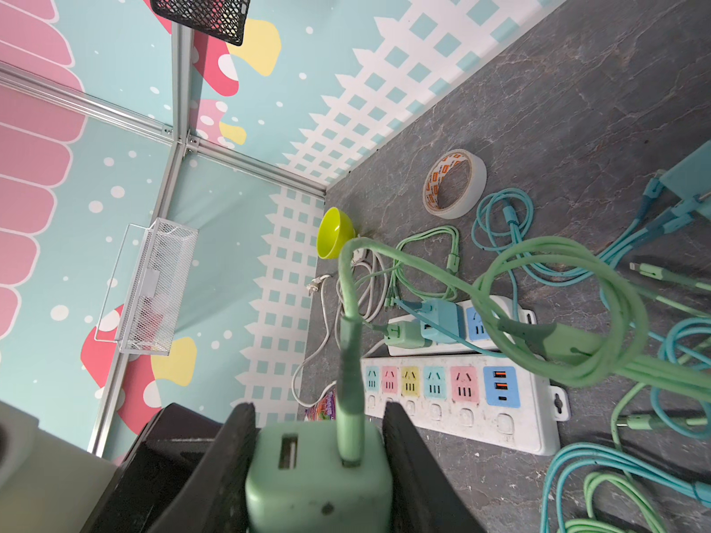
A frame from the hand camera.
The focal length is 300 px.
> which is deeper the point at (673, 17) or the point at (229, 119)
the point at (229, 119)
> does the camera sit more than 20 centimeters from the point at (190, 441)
no
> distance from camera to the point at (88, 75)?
57.2 centimeters
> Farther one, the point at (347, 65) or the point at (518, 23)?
the point at (347, 65)
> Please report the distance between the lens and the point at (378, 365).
47.6 centimeters
